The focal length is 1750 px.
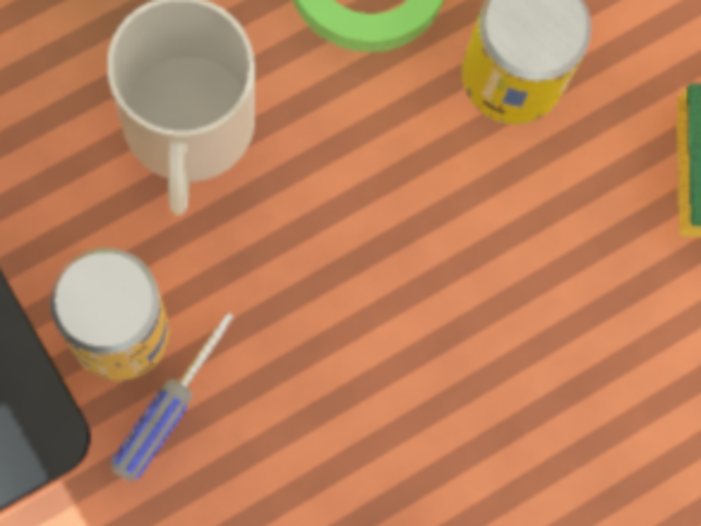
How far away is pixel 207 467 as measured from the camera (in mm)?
1177

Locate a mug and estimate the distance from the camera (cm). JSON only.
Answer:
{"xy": [183, 87], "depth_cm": 122.6}

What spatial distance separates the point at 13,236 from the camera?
47.36 inches

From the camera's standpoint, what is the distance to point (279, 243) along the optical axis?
121.1cm

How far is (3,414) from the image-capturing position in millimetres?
1168

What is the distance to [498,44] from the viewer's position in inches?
44.61

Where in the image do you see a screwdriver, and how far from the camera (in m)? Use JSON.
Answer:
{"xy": [162, 416], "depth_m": 1.161}
